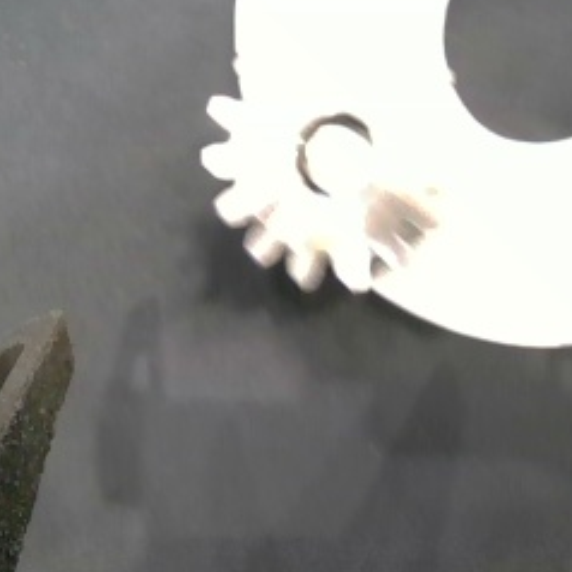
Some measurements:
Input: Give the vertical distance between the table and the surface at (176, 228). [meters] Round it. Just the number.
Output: 0.00
